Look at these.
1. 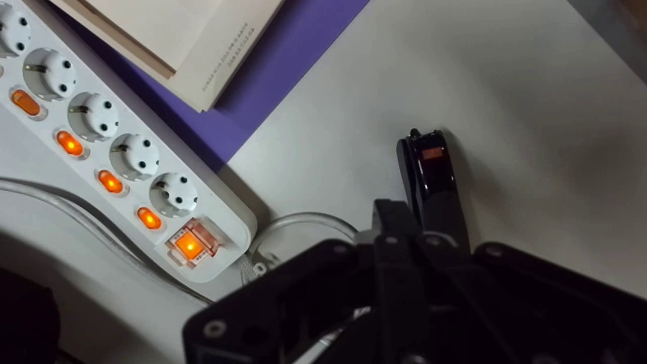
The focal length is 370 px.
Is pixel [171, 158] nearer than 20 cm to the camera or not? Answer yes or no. No
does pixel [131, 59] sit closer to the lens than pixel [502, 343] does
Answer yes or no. No
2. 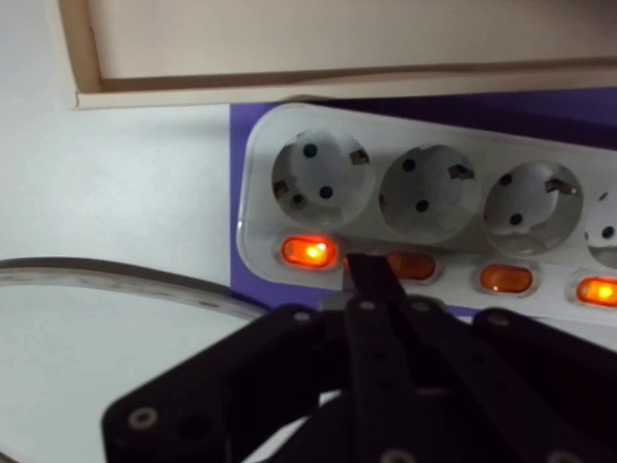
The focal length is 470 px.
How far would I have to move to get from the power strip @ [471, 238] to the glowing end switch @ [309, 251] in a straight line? 6.6 cm
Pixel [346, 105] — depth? 20.7 cm
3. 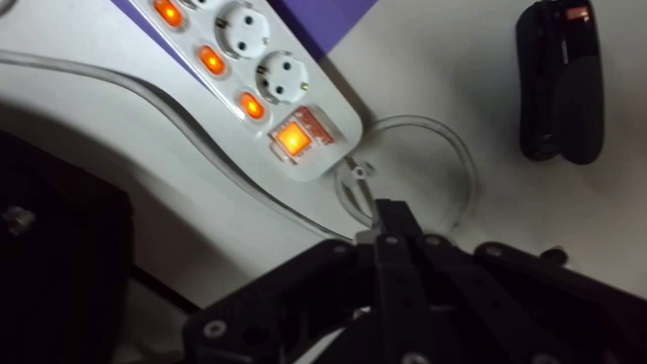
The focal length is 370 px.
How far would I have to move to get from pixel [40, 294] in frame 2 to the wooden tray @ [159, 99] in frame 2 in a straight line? 11.7 cm
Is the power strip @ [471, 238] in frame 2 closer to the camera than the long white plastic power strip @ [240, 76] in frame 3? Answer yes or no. Yes
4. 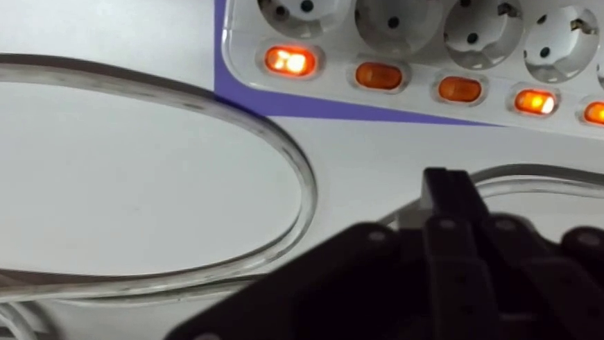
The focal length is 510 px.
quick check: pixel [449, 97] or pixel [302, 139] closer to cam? Pixel [449, 97]
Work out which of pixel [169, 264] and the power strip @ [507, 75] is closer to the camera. The power strip @ [507, 75]
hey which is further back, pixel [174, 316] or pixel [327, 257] Pixel [174, 316]
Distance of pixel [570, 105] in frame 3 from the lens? 27.7 cm
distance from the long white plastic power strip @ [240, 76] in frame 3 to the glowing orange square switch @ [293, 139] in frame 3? 6.1 cm
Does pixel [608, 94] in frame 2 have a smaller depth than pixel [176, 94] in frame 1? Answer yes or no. Yes
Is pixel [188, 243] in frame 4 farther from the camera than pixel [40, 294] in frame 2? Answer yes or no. Yes
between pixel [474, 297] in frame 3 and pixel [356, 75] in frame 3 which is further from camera Pixel [356, 75] in frame 3
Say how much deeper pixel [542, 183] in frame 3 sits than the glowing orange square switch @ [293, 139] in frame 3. 6.5 cm
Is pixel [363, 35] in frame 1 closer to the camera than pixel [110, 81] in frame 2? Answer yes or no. No
